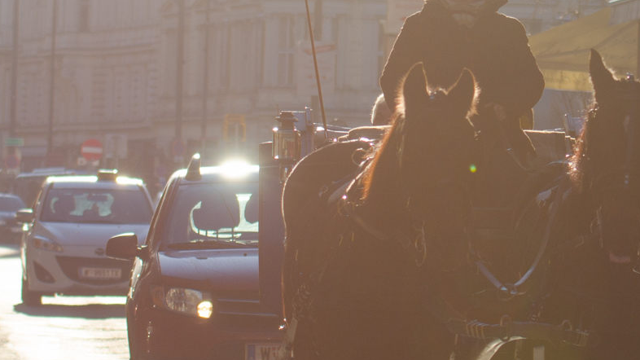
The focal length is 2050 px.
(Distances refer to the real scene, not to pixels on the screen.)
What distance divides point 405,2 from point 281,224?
16.5 m

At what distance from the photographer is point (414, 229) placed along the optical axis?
694 centimetres

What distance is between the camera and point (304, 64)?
76.1 metres

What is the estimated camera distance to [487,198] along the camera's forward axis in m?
8.34

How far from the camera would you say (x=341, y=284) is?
280 inches

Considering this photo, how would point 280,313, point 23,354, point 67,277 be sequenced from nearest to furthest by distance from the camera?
point 280,313, point 23,354, point 67,277

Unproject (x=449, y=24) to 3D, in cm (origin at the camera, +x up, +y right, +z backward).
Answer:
(67, 55, -875)

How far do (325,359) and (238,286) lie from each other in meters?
5.09

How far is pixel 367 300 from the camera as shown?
702 centimetres

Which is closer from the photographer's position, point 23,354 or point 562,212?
point 562,212

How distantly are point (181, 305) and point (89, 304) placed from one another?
17709 millimetres

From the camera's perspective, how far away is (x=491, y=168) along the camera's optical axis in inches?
315

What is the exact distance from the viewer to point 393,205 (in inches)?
274

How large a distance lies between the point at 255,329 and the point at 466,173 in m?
5.51

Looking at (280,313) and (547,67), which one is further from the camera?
(547,67)

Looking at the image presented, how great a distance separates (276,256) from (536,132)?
1459 millimetres

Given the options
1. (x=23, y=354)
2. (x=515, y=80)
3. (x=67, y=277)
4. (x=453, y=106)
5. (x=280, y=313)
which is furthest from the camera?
(x=67, y=277)

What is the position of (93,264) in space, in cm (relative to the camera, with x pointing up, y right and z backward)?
(-115, -309, -2798)

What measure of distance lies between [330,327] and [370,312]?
20cm

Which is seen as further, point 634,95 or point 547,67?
point 547,67

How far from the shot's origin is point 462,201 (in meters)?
6.89

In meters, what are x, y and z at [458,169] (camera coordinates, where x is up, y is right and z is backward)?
(0.03, 0.46, -6.86)

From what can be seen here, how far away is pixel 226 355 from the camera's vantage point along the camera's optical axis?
12.1m
